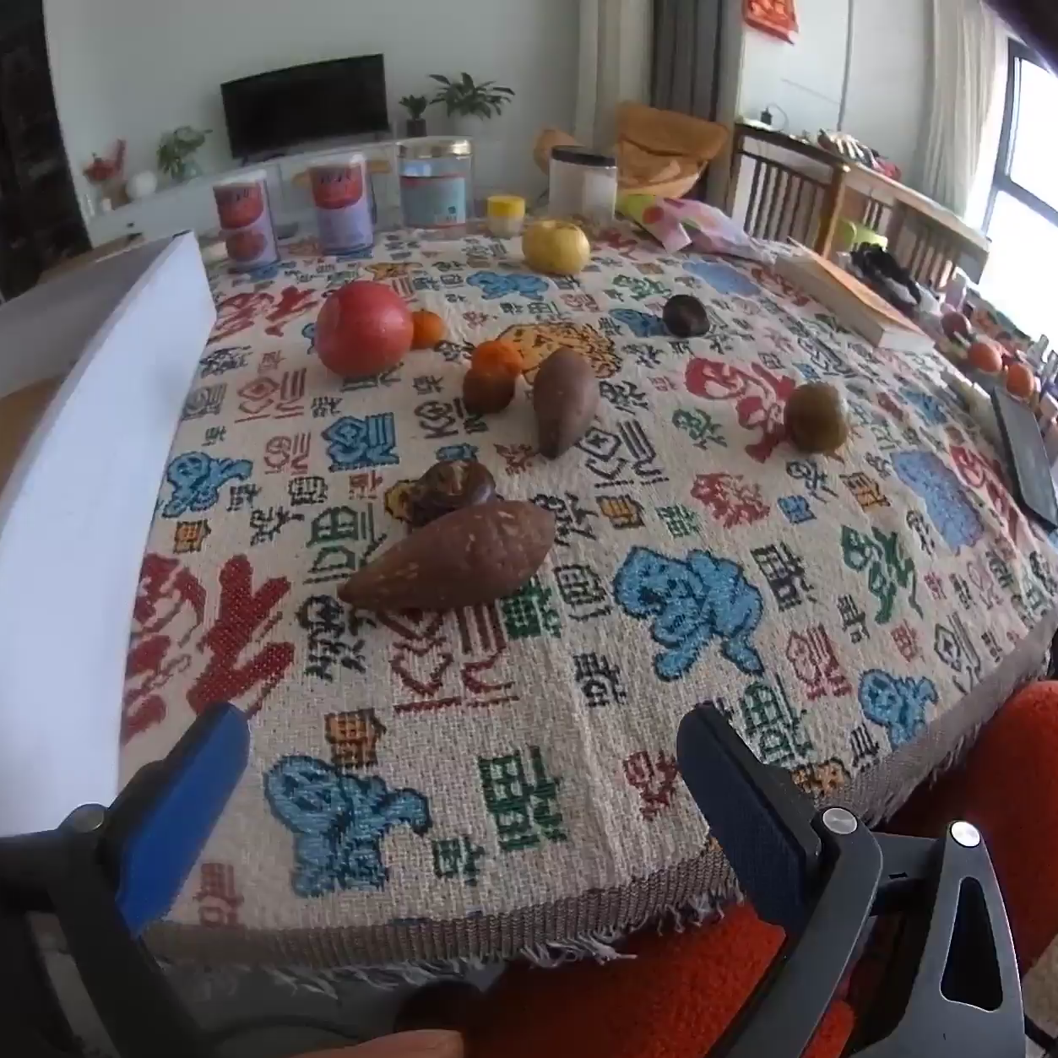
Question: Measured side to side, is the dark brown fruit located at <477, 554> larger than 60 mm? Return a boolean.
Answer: false

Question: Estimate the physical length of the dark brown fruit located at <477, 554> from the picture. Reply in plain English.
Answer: It comes to about 88 mm.

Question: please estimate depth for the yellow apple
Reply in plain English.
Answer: Estimated at 421 mm.

